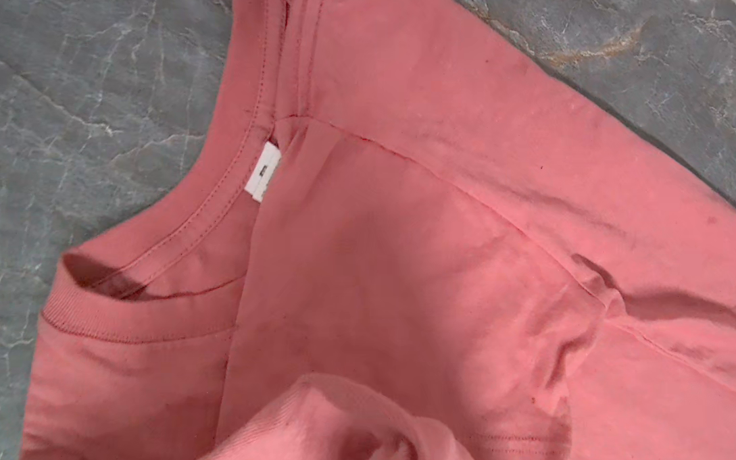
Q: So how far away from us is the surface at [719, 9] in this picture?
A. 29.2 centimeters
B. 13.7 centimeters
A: A
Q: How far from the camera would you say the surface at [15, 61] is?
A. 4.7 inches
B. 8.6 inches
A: B
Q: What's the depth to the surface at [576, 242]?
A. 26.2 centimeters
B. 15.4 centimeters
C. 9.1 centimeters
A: A
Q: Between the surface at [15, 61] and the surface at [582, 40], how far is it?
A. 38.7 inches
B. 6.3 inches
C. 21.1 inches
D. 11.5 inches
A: D
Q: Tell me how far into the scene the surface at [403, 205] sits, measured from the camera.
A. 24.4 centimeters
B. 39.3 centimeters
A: A
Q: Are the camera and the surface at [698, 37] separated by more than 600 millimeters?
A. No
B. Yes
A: A
